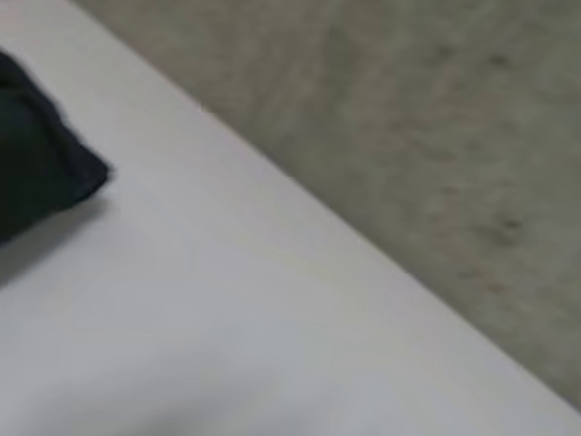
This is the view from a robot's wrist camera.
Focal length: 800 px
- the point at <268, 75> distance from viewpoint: 0.673 metres.
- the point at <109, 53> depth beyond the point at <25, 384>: 0.408 metres.
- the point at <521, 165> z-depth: 0.586 metres.
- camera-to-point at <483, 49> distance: 0.591 metres.
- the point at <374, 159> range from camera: 0.637 metres.
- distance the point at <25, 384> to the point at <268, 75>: 0.439 metres.
